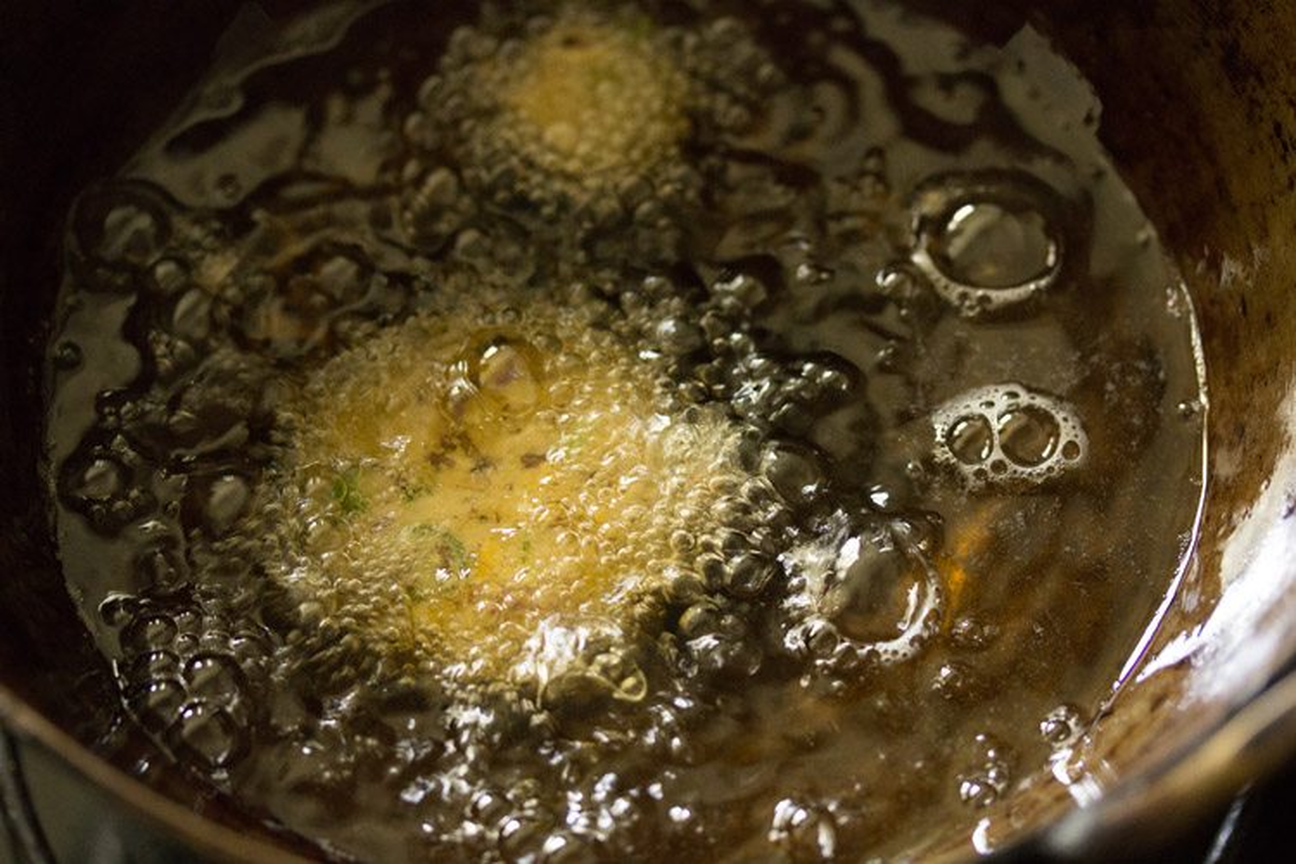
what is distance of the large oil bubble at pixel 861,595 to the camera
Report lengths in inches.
around 12.0in
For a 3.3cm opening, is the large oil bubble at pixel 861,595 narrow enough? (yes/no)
yes
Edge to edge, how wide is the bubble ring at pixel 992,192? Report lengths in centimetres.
around 2.0cm
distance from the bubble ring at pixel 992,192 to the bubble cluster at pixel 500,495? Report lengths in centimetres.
around 8.1cm
